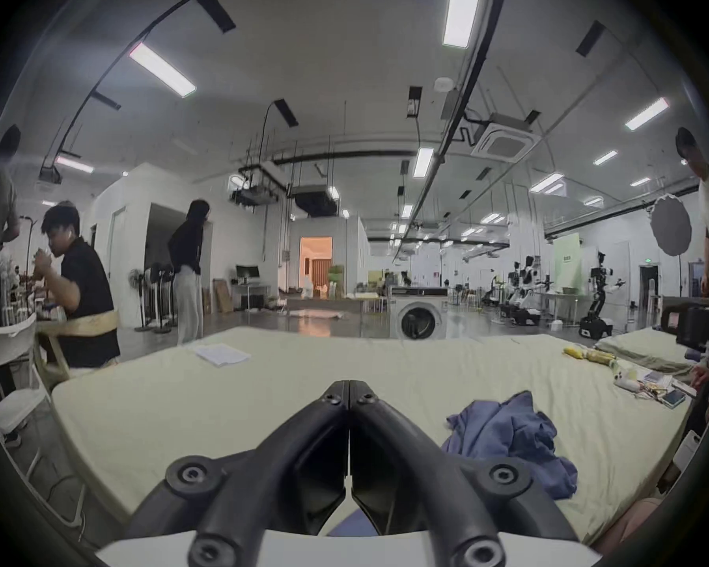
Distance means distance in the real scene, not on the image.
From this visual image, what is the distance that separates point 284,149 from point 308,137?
92.0 centimetres

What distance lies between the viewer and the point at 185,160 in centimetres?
573.9

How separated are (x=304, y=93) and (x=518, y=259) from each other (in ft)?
25.15

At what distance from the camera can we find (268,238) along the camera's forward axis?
6.67m

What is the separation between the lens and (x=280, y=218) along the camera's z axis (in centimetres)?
664.8

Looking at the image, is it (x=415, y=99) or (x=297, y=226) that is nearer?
(x=415, y=99)

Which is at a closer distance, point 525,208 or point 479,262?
point 525,208

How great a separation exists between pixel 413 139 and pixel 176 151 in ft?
25.47

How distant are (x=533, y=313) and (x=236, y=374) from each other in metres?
5.44

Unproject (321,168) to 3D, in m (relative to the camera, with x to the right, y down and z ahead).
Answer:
(-1.252, -4.430, 7.806)

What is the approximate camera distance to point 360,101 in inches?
169.40

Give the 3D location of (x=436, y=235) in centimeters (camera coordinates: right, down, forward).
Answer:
(336.4, -195.3, 863.8)

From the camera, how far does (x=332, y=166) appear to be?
7579mm

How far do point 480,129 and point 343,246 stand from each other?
5230 millimetres

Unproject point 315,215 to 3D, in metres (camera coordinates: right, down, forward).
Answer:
(-1.285, -2.259, 7.091)

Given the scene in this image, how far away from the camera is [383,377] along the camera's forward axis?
672 millimetres

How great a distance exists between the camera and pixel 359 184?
894.6 centimetres

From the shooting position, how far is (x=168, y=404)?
13.86 inches

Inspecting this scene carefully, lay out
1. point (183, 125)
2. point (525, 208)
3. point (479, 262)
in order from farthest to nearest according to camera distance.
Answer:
1. point (479, 262)
2. point (525, 208)
3. point (183, 125)

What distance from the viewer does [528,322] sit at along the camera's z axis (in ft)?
12.85

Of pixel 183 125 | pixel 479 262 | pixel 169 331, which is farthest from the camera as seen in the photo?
pixel 479 262

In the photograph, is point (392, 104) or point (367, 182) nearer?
point (392, 104)

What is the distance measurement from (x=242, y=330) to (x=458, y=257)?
8.49 meters
